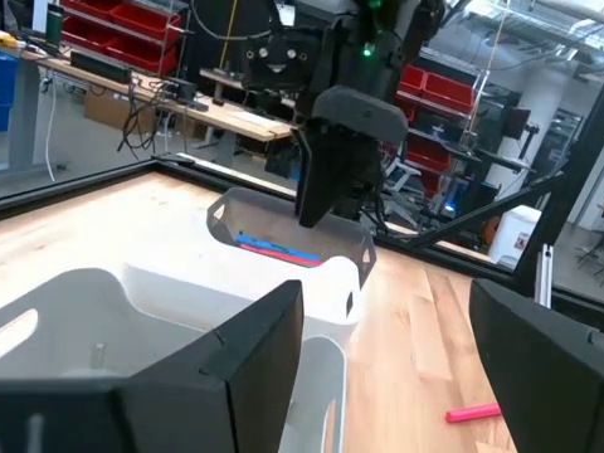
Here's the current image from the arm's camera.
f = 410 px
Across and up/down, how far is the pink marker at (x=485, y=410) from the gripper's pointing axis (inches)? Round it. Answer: right by 5, then down by 10
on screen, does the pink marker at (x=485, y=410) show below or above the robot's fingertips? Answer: below
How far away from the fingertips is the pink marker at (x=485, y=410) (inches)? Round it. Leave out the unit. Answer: 14
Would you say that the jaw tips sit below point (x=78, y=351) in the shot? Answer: no
